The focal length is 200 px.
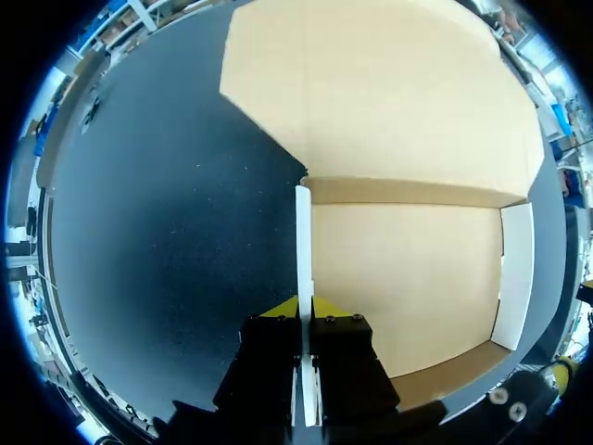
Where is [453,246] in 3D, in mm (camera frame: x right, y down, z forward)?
(114, 13, 117)

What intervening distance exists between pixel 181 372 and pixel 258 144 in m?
0.209

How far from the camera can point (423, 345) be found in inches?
4.08

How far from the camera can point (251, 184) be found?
123 millimetres

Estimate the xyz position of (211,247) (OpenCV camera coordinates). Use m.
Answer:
(-0.063, 0.013, 0.121)

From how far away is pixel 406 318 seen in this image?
106 mm

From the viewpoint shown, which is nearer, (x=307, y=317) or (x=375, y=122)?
(x=307, y=317)

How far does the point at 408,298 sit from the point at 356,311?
0.118ft

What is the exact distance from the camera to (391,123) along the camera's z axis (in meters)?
0.109

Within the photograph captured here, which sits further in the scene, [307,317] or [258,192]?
[258,192]

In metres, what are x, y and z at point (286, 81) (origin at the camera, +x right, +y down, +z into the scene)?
(-0.015, -0.119, 0.123)

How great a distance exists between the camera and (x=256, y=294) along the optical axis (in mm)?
119

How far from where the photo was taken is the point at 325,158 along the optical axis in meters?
0.115

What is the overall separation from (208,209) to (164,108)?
0.434 feet

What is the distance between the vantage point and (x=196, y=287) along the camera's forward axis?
119 mm

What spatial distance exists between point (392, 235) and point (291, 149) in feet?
0.276

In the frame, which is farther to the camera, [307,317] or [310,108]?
[310,108]

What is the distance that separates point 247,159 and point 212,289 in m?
0.093

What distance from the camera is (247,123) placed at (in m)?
0.125

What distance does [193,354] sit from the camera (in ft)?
0.383

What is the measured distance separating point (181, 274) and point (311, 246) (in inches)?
3.89
